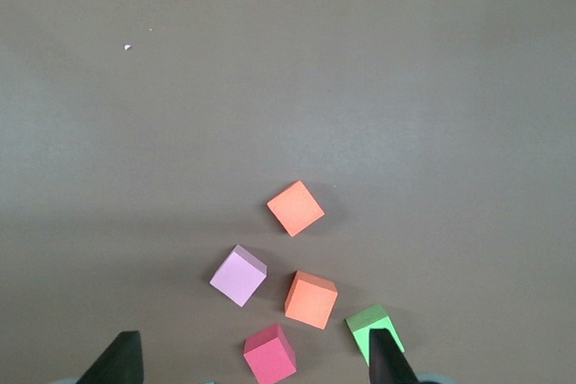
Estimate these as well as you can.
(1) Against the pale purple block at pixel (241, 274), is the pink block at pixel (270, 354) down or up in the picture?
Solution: Down.
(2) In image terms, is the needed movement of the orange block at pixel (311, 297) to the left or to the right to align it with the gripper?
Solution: Left.
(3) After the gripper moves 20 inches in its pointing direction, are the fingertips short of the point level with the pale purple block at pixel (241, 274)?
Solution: No.
